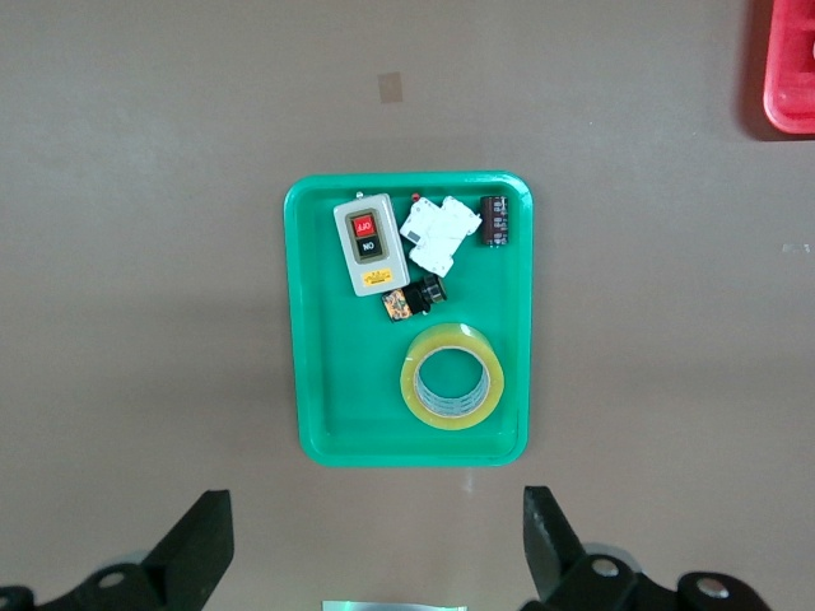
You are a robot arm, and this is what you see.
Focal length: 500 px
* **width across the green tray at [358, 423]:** 26 cm
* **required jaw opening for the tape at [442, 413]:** 11 cm
